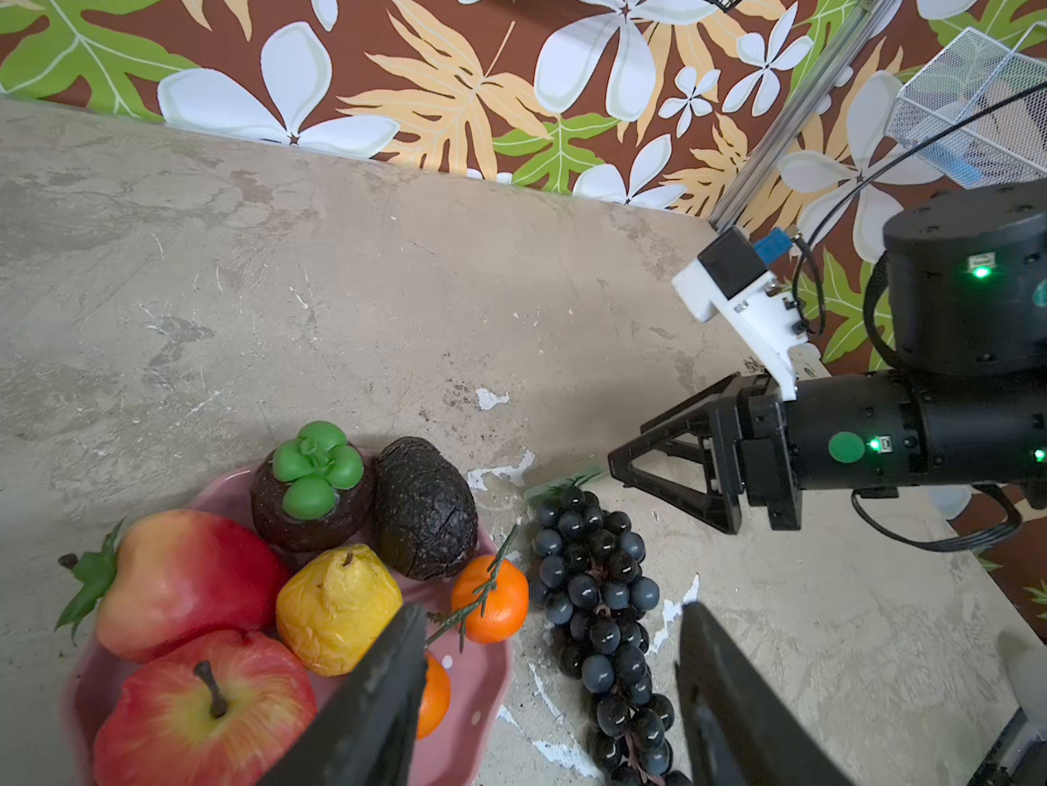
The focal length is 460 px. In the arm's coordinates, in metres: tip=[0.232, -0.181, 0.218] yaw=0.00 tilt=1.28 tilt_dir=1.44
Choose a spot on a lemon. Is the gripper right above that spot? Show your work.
Lemon: at (338, 601)
Where the gripper would land: (385, 765)
Gap right in the picture ≈ -0.043 m
Gap up in the picture ≈ 0.047 m
Picture right, in the arm's axes = (cos(yaw), sin(yaw)) = (cos(0.00), sin(0.00)) = (1.000, 0.000)
Picture up, in the arm's axes = (-sin(yaw), cos(yaw)) = (0.000, 1.000)
Move = gap right × picture right + gap up × picture up = -0.043 × (1.000, 0.000) + 0.047 × (0.000, 1.000) = (-0.043, 0.047) m
Goal = tip + move = (0.232, -0.181) + (-0.043, 0.047) = (0.189, -0.134) m
Length of the move = √((-0.043)² + 0.047²) = 0.064 m
Lined up (within 0.02 m)? 0.064 ≥ 0.02, so no
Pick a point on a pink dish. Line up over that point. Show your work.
Pink dish: at (448, 753)
Where the gripper would land: (385, 765)
Gap right in the picture ≈ 0.029 m
Gap up in the picture ≈ 0.005 m
Picture right, in the arm's axes = (cos(yaw), sin(yaw)) = (cos(0.00), sin(0.00)) = (1.000, 0.000)
Picture up, in the arm's axes = (-sin(yaw), cos(yaw)) = (0.000, 1.000)
Move = gap right × picture right + gap up × picture up = 0.029 × (1.000, 0.000) + 0.005 × (0.000, 1.000) = (0.029, 0.005) m
Goal = tip + move = (0.232, -0.181) + (0.029, 0.005) = (0.261, -0.176) m
Length of the move = √(0.029² + 0.005²) = 0.029 m
Lined up before the move (within 0.02 m)? 0.029 ≥ 0.02, so no
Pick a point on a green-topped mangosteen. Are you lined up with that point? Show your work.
Green-topped mangosteen: at (311, 492)
Where the gripper would land: (385, 765)
Gap right in the picture ≈ -0.070 m
Gap up in the picture ≈ 0.089 m
Picture right, in the arm's axes = (cos(yaw), sin(yaw)) = (cos(0.00), sin(0.00)) = (1.000, 0.000)
Picture up, in the arm's axes = (-sin(yaw), cos(yaw)) = (0.000, 1.000)
Move = gap right × picture right + gap up × picture up = -0.070 × (1.000, 0.000) + 0.089 × (0.000, 1.000) = (-0.070, 0.089) m
Goal = tip + move = (0.232, -0.181) + (-0.070, 0.089) = (0.162, -0.092) m
Length of the move = √((-0.070)² + 0.089²) = 0.113 m
Lined up (within 0.02 m)? 0.113 ≥ 0.02, so no
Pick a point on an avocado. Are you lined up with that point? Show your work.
Avocado: at (425, 515)
Where the gripper would land: (385, 765)
Gap right in the picture ≈ -0.012 m, after correcting for the viewing angle (in raw pixels, the point is right of the landing spot)
Gap up in the picture ≈ 0.091 m
Picture right, in the arm's axes = (cos(yaw), sin(yaw)) = (cos(0.00), sin(0.00)) = (1.000, 0.000)
Picture up, in the arm's axes = (-sin(yaw), cos(yaw)) = (0.000, 1.000)
Move = gap right × picture right + gap up × picture up = -0.012 × (1.000, 0.000) + 0.091 × (0.000, 1.000) = (-0.012, 0.091) m
Goal = tip + move = (0.232, -0.181) + (-0.012, 0.091) = (0.220, -0.090) m
Length of the move = √((-0.012)² + 0.091²) = 0.092 m
Lined up (within 0.02 m)? 0.092 ≥ 0.02, so no
